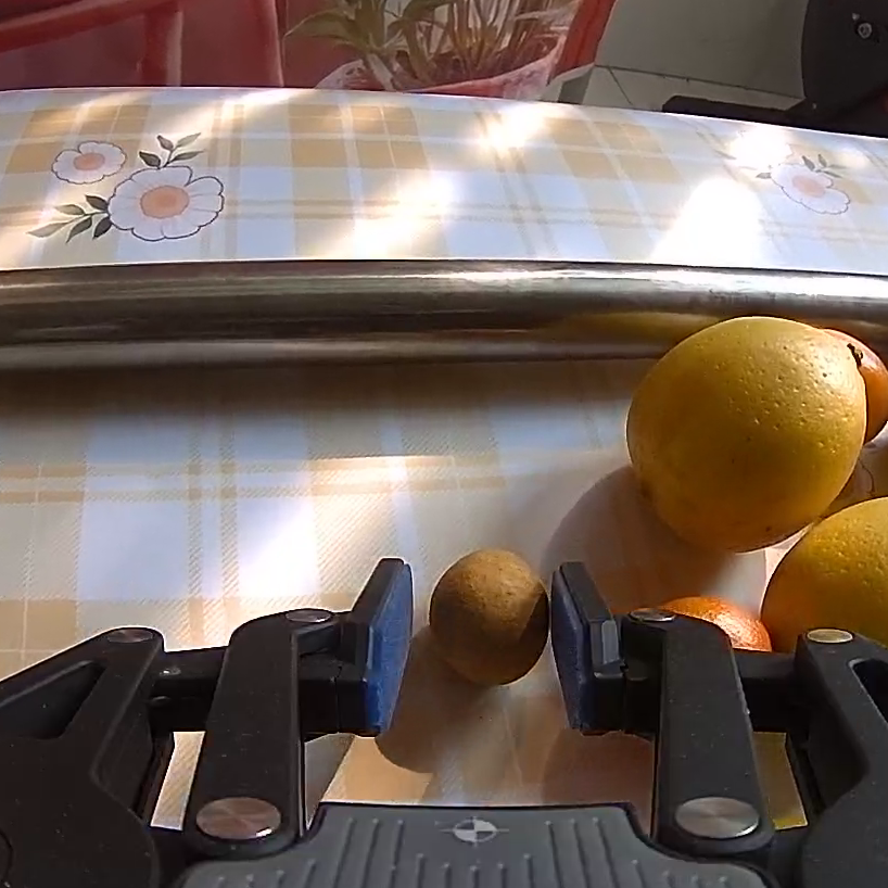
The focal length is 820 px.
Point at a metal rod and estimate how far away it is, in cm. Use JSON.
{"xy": [193, 312], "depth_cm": 19.0}
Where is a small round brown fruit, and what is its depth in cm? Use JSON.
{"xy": [489, 600], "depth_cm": 14.1}
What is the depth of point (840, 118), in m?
1.164
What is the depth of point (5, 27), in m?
0.402
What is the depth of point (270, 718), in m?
0.077
